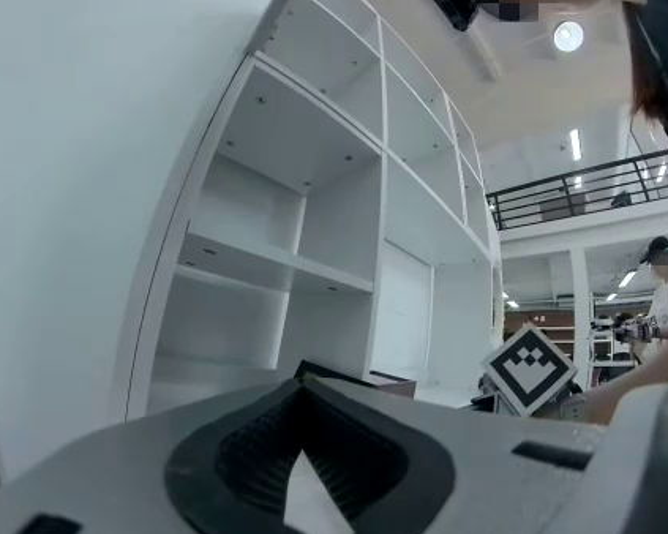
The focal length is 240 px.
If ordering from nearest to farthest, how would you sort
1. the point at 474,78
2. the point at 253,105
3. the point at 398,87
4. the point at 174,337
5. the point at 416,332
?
the point at 253,105
the point at 174,337
the point at 398,87
the point at 416,332
the point at 474,78

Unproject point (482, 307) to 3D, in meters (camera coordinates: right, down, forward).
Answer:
(0.562, 0.150, 0.846)

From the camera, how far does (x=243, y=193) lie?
1.511ft

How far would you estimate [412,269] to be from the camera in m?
0.92

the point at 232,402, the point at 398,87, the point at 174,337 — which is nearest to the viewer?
the point at 232,402

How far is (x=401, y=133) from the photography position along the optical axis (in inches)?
28.67

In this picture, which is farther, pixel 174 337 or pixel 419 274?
pixel 419 274

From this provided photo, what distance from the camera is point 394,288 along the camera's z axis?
0.81m

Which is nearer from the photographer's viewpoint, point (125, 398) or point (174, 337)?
point (125, 398)

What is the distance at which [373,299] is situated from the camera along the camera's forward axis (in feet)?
1.11

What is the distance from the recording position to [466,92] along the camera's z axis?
14.436 feet

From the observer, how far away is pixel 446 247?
0.80 m

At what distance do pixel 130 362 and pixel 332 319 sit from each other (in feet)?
0.96

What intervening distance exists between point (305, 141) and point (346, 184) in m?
0.12

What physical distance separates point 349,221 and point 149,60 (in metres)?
0.54

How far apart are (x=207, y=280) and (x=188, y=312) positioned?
0.07m

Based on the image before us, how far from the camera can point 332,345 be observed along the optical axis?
371 mm

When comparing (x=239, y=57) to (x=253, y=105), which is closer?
(x=239, y=57)

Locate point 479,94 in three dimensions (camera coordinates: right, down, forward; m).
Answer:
(3.387, -3.805, 4.358)

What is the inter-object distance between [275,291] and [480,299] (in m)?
0.77

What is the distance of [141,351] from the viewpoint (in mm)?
146

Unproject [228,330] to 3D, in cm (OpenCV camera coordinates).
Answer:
(-20.3, 12.7, 42.6)

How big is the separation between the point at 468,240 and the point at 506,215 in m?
4.58
